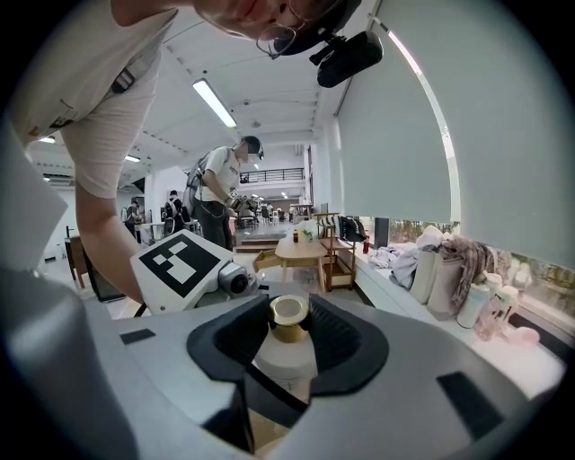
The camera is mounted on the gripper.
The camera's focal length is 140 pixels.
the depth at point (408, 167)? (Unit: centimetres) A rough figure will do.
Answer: About 72 cm
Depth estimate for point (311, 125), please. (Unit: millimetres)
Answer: About 2898 mm
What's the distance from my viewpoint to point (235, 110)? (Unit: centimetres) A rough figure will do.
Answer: About 214 cm
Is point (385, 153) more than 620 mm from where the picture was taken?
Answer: Yes
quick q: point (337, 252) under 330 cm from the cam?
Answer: Yes
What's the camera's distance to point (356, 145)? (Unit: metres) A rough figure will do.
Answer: About 1.52 m
